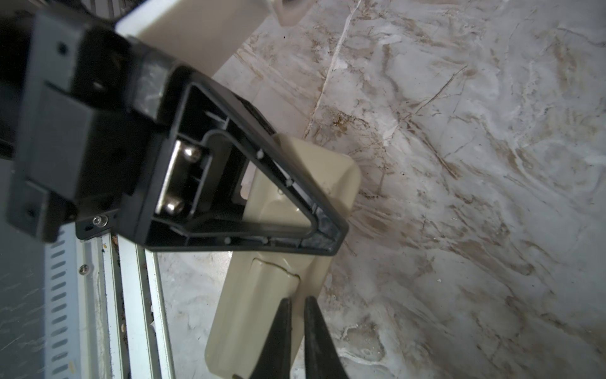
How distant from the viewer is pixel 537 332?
0.184 m

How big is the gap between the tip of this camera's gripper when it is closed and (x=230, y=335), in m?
0.039

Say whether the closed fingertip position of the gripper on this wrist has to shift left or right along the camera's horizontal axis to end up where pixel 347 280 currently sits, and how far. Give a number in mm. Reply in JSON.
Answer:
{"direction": "right", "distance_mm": 49}

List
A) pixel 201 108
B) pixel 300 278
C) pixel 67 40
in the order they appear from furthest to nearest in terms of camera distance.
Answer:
pixel 300 278
pixel 201 108
pixel 67 40

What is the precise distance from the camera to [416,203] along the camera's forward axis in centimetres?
22.2

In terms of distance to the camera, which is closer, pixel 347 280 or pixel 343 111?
pixel 347 280

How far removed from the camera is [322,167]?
0.093 meters

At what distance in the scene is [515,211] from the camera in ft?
0.693

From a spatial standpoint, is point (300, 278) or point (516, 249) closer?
point (300, 278)

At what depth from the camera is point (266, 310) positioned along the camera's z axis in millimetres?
101

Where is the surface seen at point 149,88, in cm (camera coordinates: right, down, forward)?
(-4.6, -2.8, 6.6)

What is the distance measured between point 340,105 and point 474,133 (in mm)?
151

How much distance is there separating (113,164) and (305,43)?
0.297m

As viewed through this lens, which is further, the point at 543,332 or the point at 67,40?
the point at 543,332

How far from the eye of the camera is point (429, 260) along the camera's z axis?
207 mm

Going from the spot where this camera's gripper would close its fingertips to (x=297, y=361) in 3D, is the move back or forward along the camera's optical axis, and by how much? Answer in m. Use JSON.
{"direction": "forward", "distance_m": 0.101}

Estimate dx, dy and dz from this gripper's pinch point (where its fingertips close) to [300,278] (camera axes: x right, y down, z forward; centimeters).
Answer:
(0.2, -1.1, 0.5)

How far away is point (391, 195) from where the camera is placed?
0.744 feet

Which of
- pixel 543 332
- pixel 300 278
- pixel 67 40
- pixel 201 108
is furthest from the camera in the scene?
pixel 543 332

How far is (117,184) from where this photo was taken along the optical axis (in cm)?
7.2

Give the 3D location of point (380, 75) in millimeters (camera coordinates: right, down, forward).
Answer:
(104, -131, 268)

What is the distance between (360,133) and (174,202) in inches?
8.53

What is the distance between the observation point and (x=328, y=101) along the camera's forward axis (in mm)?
266

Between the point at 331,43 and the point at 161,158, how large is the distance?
291 mm

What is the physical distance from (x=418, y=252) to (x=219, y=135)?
0.213 m

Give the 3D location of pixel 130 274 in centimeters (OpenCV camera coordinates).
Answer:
(-18.4, 9.0, 23.3)

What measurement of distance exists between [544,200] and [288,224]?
0.274 metres
